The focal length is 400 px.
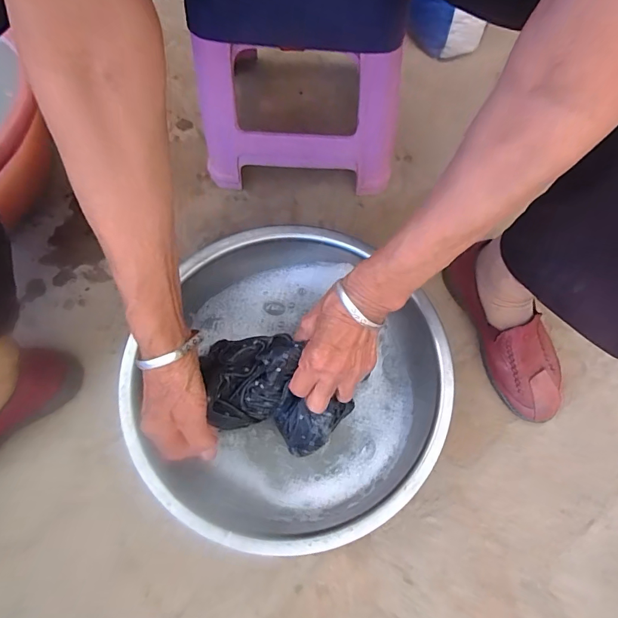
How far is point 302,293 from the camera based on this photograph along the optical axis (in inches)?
20.78

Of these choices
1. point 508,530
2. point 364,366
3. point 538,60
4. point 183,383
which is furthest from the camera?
point 508,530

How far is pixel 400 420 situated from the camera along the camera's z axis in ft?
1.586

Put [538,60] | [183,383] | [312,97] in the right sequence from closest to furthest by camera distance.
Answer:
[538,60]
[183,383]
[312,97]

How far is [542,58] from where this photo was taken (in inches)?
8.85

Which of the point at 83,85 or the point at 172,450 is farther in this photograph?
the point at 172,450

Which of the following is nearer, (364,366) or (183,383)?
(183,383)

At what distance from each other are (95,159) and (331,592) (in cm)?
48.4

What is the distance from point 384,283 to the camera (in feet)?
1.129

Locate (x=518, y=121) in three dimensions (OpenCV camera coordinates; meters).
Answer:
(0.128, -0.113, 0.249)

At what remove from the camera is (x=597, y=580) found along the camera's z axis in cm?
44.0

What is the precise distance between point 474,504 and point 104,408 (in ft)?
1.592

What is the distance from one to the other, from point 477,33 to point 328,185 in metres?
0.386

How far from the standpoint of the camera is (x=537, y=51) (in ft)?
0.747

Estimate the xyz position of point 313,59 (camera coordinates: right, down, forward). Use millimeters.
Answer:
(9, -423, 724)

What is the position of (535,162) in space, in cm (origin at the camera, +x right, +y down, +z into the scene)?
(14.2, -9.0, 25.3)

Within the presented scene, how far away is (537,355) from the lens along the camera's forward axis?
0.487m

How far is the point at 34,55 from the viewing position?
0.821 feet

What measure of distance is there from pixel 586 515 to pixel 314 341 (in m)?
0.418

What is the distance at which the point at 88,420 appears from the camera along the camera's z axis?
51.9 cm

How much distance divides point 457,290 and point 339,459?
0.910 ft

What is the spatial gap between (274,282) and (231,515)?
0.287 m

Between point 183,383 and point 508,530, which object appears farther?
point 508,530
